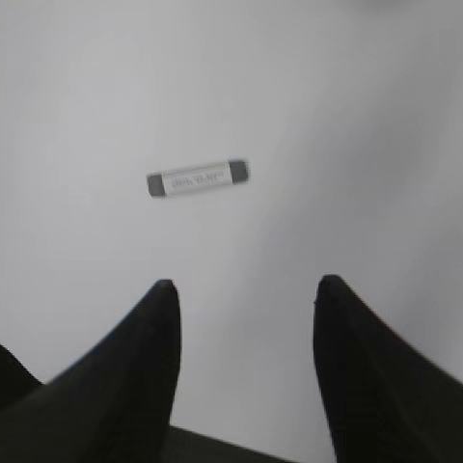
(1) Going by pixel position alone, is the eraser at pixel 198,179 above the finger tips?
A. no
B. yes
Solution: B
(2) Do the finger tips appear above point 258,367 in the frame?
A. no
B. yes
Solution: B
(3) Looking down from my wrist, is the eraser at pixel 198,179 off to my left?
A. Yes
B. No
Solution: A
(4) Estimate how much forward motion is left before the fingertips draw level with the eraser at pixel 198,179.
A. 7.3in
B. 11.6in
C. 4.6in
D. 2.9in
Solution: A
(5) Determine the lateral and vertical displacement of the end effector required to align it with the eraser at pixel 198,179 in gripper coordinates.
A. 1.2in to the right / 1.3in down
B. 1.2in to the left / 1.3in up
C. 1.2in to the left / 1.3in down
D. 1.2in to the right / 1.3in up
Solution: C
